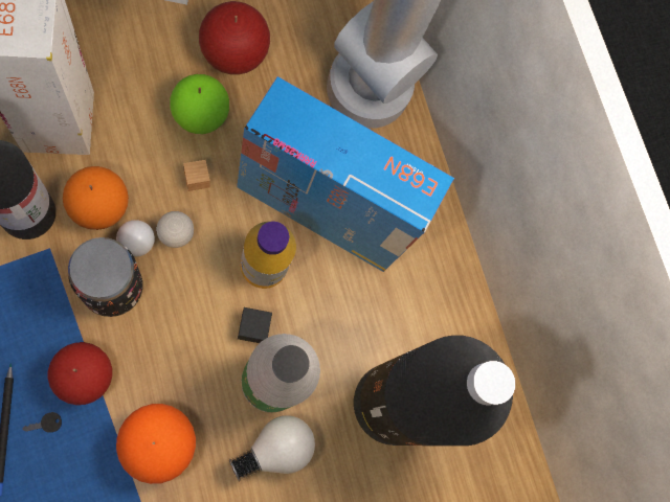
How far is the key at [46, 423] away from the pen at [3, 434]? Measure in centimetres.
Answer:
4.2 centimetres.
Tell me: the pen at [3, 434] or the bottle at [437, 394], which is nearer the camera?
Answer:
The bottle.
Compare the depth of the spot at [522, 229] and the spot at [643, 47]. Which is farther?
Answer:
The spot at [643, 47].
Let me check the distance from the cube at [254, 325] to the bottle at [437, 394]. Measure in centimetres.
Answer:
27.6 centimetres.
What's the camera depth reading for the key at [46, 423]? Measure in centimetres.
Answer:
79.6 centimetres.
